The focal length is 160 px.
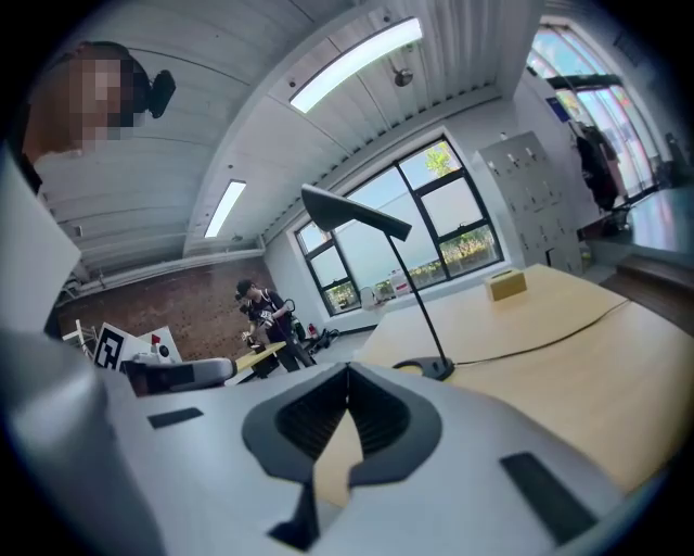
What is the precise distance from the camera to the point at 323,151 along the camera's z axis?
198.8cm

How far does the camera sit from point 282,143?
155.9cm

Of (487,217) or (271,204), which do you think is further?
(271,204)

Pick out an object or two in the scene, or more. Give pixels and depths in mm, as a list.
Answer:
- lamp [356,214]: 389 mm

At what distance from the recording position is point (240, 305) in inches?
124.22

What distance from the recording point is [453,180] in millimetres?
2070

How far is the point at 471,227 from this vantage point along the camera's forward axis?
7.013 feet

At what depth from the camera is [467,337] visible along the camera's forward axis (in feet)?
1.549

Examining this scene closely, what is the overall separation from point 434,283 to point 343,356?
194.1 cm

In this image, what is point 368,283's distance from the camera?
319.7cm

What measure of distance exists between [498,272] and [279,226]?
165.04 inches

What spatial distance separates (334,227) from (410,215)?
100.06 inches

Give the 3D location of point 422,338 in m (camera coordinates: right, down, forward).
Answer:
(0.296, 0.232, 0.615)

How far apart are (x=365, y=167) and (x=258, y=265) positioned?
3.317 metres

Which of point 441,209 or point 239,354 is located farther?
point 239,354

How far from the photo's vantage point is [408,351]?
57.4 cm

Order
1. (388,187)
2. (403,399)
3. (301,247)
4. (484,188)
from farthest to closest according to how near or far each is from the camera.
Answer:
(301,247)
(388,187)
(484,188)
(403,399)

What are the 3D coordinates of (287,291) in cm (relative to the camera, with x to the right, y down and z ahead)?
(-153.7, 25.5, 390.8)
